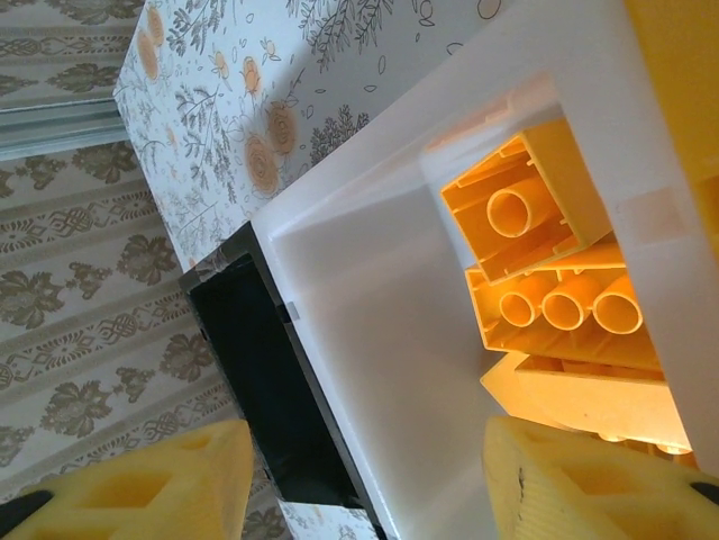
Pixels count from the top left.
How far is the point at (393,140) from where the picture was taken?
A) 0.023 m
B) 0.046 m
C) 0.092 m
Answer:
C
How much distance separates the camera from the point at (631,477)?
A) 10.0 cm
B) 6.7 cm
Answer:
B
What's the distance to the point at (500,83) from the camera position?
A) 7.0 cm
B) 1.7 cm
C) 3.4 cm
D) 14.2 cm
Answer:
A
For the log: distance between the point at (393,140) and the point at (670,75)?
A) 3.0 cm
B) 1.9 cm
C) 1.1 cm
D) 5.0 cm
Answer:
D
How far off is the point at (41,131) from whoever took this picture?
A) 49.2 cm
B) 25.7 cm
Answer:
A
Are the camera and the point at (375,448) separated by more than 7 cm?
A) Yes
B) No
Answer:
A
